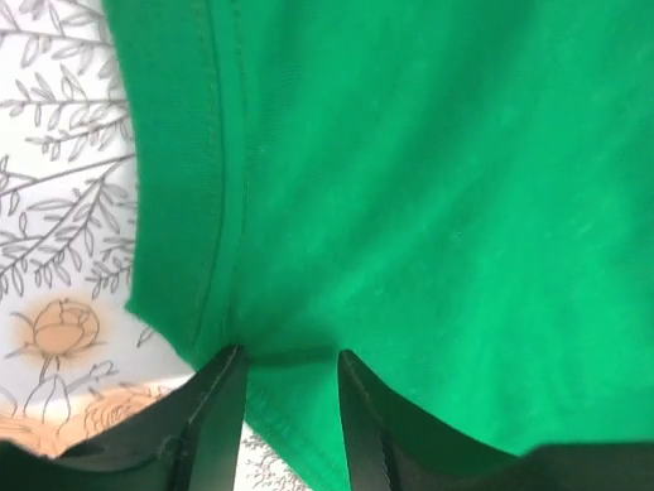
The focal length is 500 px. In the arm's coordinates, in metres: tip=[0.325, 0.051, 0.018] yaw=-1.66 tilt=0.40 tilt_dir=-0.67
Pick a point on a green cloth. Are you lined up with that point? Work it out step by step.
Green cloth: pixel (446, 184)
Spot straight below the gripper: (283, 346)
Gap right in the picture ≈ 0.045 m
Gap up in the picture ≈ 0.049 m
Picture right, in the arm's axes = (cos(yaw), sin(yaw)) = (cos(-1.66), sin(-1.66)) = (-0.089, -0.996)
Picture up, in the arm's axes = (-sin(yaw), cos(yaw)) = (0.996, -0.089)
Move = gap right · picture right + gap up · picture up = 0.045 · (-0.089, -0.996) + 0.049 · (0.996, -0.089) = (0.045, -0.049) m
Target = tip + move = (0.325, 0.051) + (0.045, -0.049) = (0.370, 0.002) m
Length of the move = √(0.045² + (-0.049)²) = 0.067 m
Lined up (within 0.02 m)? 0.067 ≥ 0.02, so no
